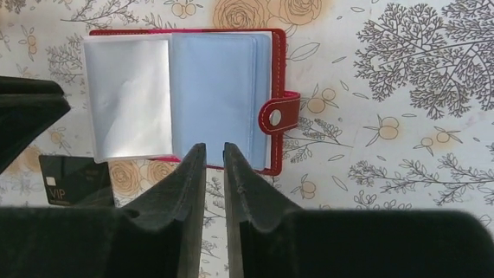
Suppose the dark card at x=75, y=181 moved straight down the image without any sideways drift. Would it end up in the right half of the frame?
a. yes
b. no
b. no

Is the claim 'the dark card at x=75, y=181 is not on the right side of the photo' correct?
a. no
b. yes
b. yes

